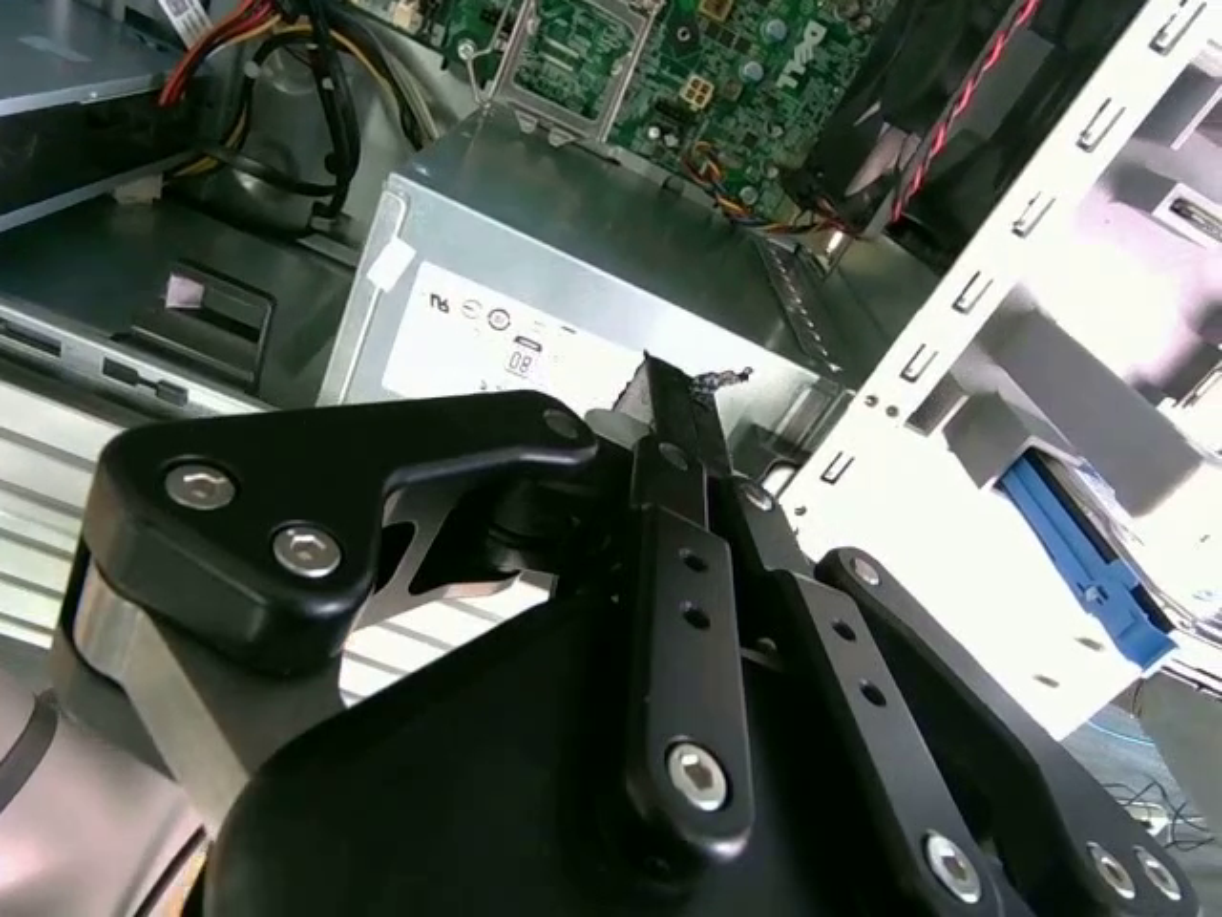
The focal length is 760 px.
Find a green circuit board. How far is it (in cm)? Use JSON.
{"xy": [745, 77], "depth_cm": 29.8}
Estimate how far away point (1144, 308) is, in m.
0.359
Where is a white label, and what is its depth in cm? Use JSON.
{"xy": [396, 256], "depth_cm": 20.5}
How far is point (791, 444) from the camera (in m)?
0.226
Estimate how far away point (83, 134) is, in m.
0.250
